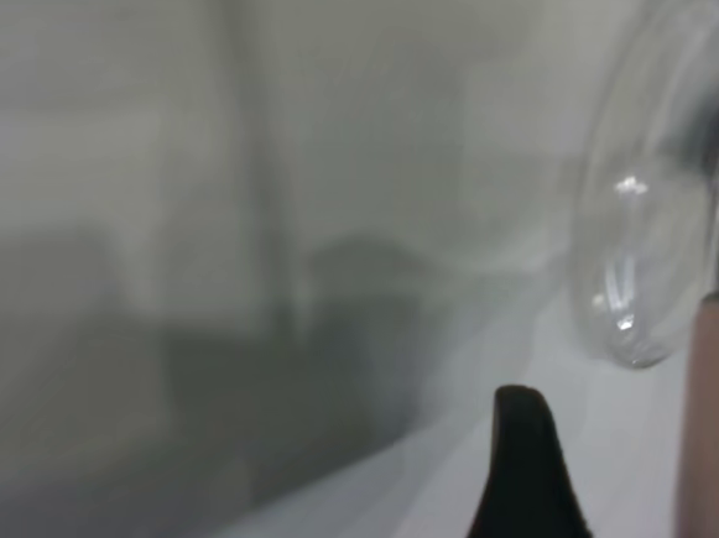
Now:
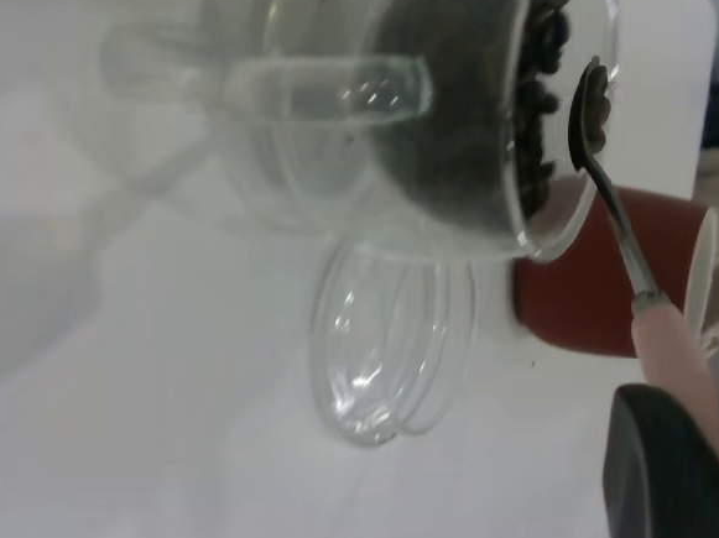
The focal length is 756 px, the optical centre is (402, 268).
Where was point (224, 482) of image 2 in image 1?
[429, 382]
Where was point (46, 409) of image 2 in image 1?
[143, 197]
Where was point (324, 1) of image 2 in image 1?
out of view
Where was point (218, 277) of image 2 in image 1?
[449, 18]
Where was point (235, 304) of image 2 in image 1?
[470, 79]
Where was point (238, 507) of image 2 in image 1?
[445, 423]
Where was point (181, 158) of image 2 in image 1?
out of view
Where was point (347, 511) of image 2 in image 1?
[577, 444]
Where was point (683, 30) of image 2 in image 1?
out of view
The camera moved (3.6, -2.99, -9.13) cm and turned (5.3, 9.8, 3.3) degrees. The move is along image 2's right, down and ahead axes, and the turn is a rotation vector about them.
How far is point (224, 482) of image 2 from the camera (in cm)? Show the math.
In image 1: (429, 382)
Lens distortion: small
Without the rotation = (429, 382) rotated by (-5.3, -9.8, -3.3) degrees = (307, 458)
Shift in x = 307 - 224 = 83 px
Pixels from centre = 307 - 402 = -95 px
Depth = (focal length × move right - pixels from centre × move ahead) / shift = (756 × 3.6 - (-95) × (-9.13)) / 83 = (2721.6 - 867.35) / 83 = 1854.25 / 83 = 22.3 cm
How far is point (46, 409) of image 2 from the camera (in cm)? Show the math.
In image 1: (143, 197)
Lens distortion: small
Without the rotation = (143, 197) rotated by (-5.3, -9.8, -3.3) degrees = (-13, 285)
Shift in y = 285 - 409 = -124 px
Pixels from centre = 285 - 268 = 17 px
Depth = (focal length × move down - pixels from centre × move ahead) / shift = (756 × (-2.99) - 17 × (-9.13)) / (-124) = (-2260.44 - (-155.21)) / (-124) = -2105.23 / (-124) = 17.0 cm
